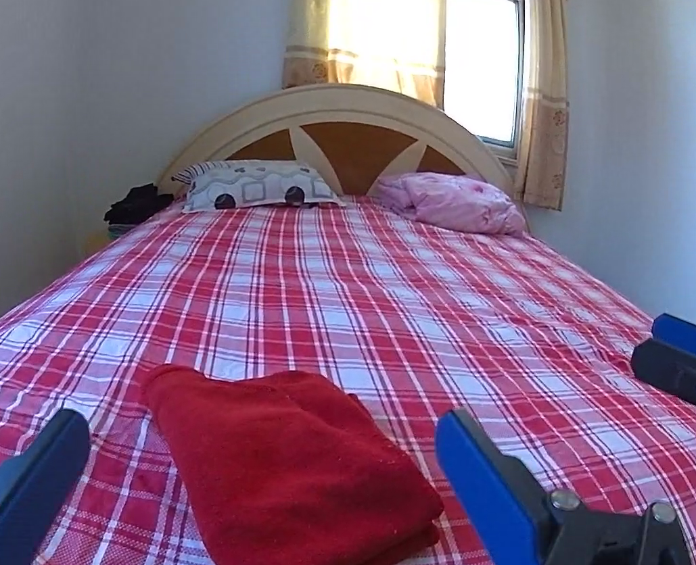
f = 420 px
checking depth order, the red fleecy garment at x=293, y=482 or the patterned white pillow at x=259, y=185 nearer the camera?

In the comparison between the red fleecy garment at x=293, y=482 and the patterned white pillow at x=259, y=185, the closer to the camera is the red fleecy garment.

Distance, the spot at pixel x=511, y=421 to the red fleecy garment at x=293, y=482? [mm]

Between the spot at pixel x=511, y=421 and the red fleecy garment at x=293, y=482, the distance is 327 millimeters.

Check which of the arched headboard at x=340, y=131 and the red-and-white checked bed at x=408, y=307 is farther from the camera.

Of the arched headboard at x=340, y=131 and the red-and-white checked bed at x=408, y=307, the one with the larger depth is the arched headboard.

